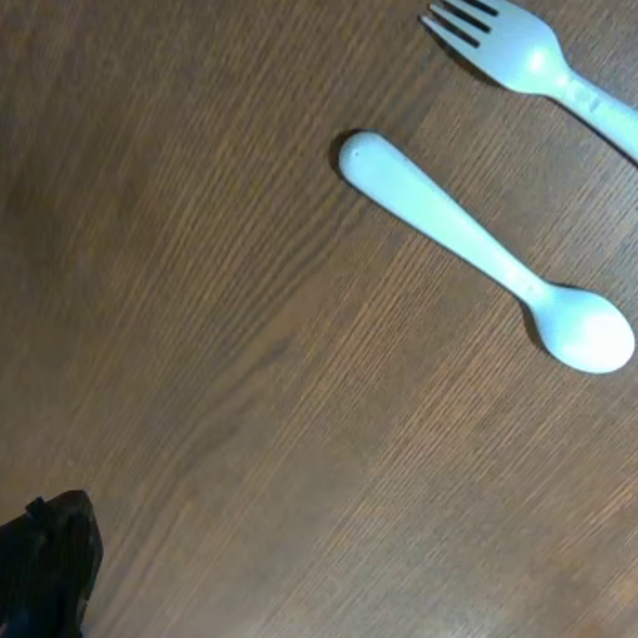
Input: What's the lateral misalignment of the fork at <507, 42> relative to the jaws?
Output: 4.5 cm right
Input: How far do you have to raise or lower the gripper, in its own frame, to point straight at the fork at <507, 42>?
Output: 7.0 cm up
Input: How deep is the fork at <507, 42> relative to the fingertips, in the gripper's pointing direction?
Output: 16.7 cm
